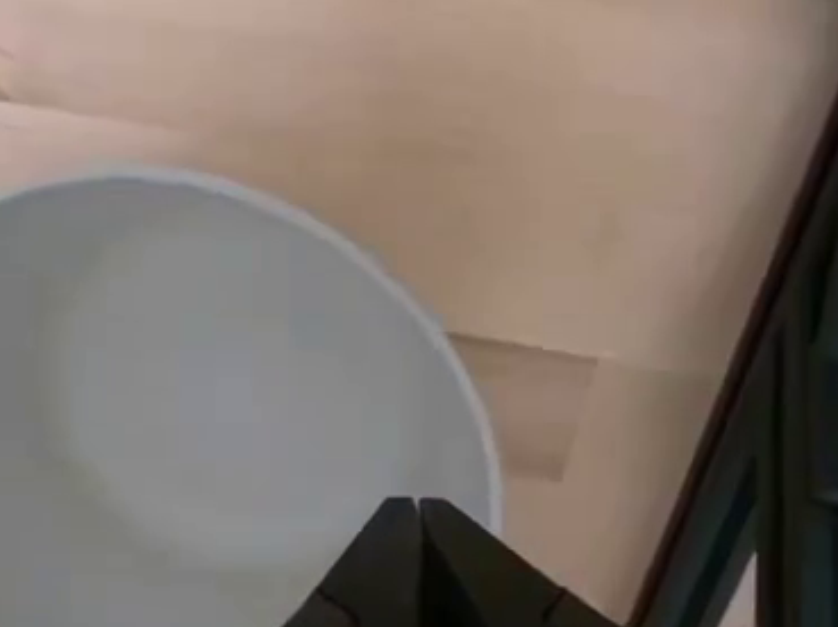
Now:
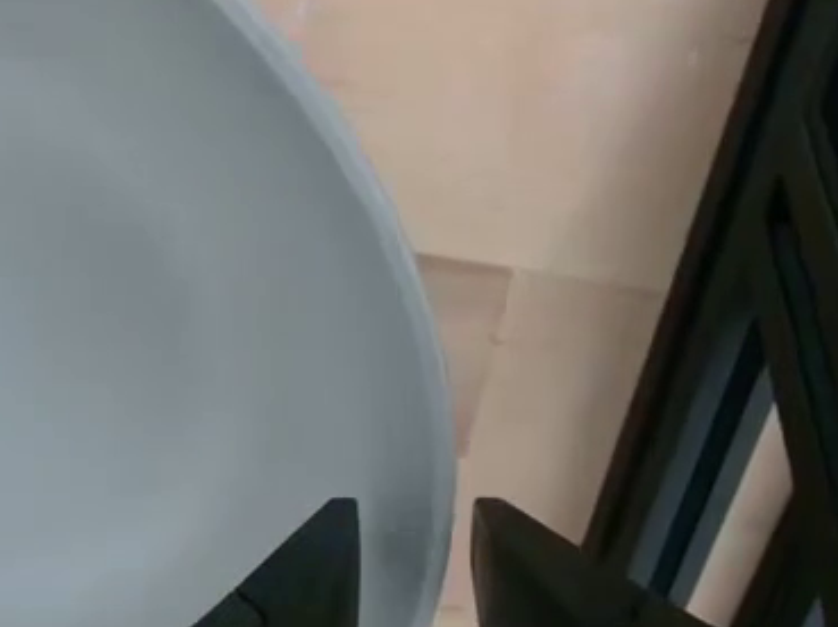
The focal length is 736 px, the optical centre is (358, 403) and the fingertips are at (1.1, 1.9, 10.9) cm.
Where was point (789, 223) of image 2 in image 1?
[787, 354]
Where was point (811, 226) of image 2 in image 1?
[788, 363]
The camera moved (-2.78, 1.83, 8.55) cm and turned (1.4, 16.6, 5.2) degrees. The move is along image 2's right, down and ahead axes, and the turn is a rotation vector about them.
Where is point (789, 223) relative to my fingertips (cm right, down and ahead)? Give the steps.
Same point in image 1: (787, 354)
Lens distortion: small
With the camera's turn undone = (787, 354) rotated by (-1.4, -16.6, -5.2) degrees = (532, 351)
Shift in x = 532 - 789 = -257 px
Pixels from centre = 532 - 358 = 174 px
Depth = (focal length * move right - pixels from centre * move ahead) / shift = (736 * (-2.78) - 174 * 8.55) / (-257) = (-2046.08 - 1487.7) / (-257) = -3533.78 / (-257) = 13.8 cm
Right of the camera = (x - centre x) * depth / focal length = (789 - 358) * 13.8 / 736 = 8.1 cm
Down from the camera = (y - centre y) * depth / focal length = (223 - 403) * 13.8 / 736 = -3.4 cm
From the fingertips = (right, down, depth) - fingertips = (8.1, -3.4, 13.8) - (1.1, 1.9, 10.9) = (7.0, -5.3, 2.9) cm
Between the fingers? no
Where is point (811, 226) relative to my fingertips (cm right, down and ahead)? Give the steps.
Same point in image 1: (788, 363)
Lens distortion: small
With the camera's turn undone = (788, 363) rotated by (-1.4, -16.6, -5.2) degrees = (533, 359)
Shift in x = 533 - 811 = -278 px
Pixels from centre = 533 - 358 = 175 px
Depth = (focal length * move right - pixels from centre * move ahead) / shift = (736 * (-2.78) - 175 * 8.55) / (-278) = (-2046.08 - 1496.25) / (-278) = -3542.33 / (-278) = 12.7 cm
Right of the camera = (x - centre x) * depth / focal length = (811 - 358) * 12.7 / 736 = 7.8 cm
Down from the camera = (y - centre y) * depth / focal length = (226 - 403) * 12.7 / 736 = -3.1 cm
From the fingertips = (right, down, depth) - fingertips = (7.8, -3.1, 12.7) - (1.1, 1.9, 10.9) = (6.7, -5.0, 1.8) cm
Between the fingers? no
